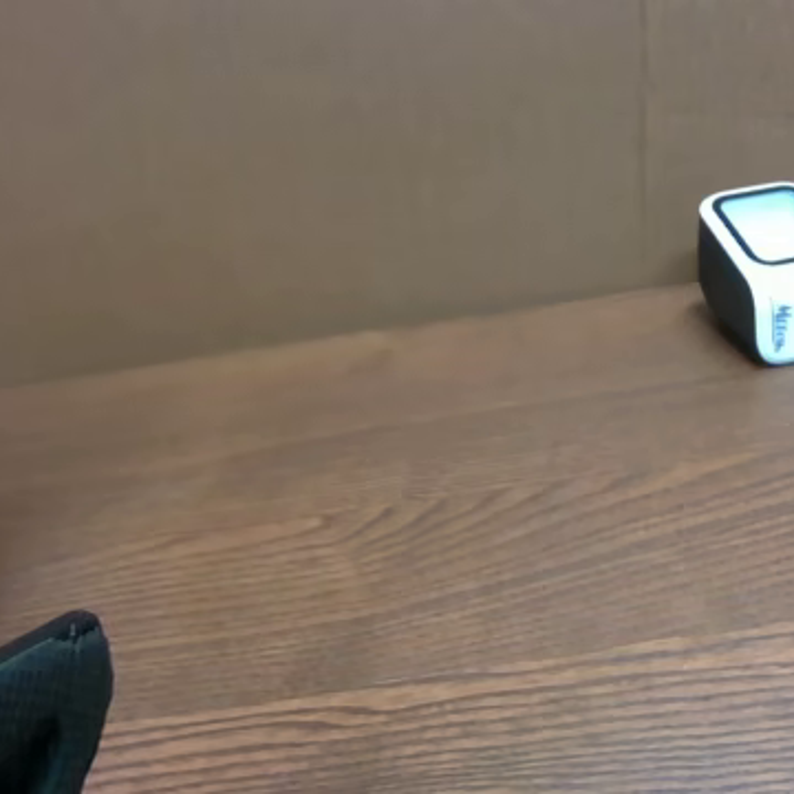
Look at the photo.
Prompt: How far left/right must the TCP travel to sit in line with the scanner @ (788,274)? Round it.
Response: 20 cm to the right to line up with the scanner @ (788,274).

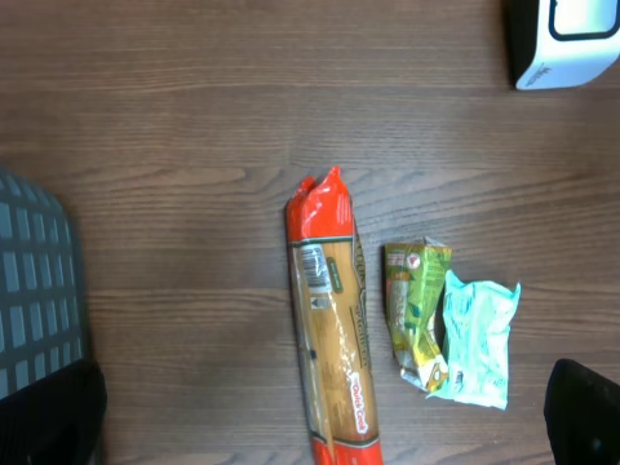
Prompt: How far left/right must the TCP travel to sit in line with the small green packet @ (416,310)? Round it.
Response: 9 cm to the right to line up with the small green packet @ (416,310).

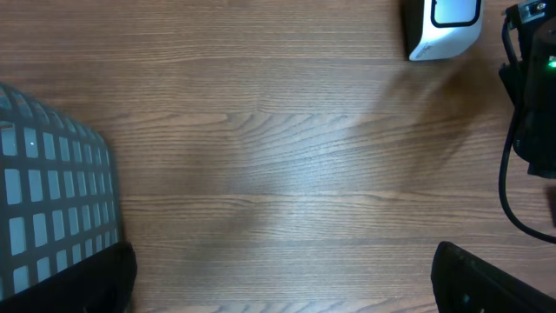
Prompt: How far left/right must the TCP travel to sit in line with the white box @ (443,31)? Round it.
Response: 23 cm to the right to line up with the white box @ (443,31).

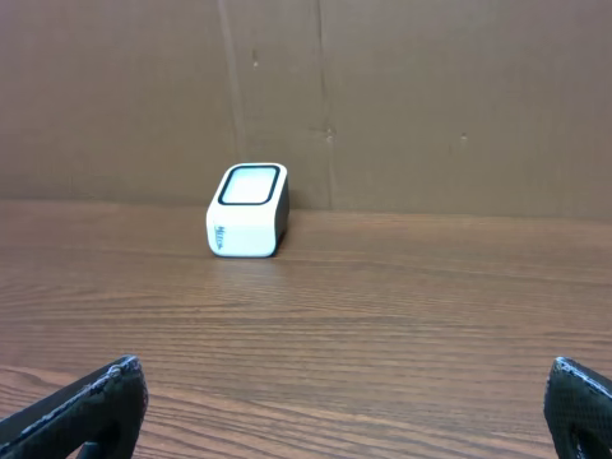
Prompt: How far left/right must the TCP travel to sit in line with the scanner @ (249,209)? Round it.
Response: 12 cm to the left to line up with the scanner @ (249,209).

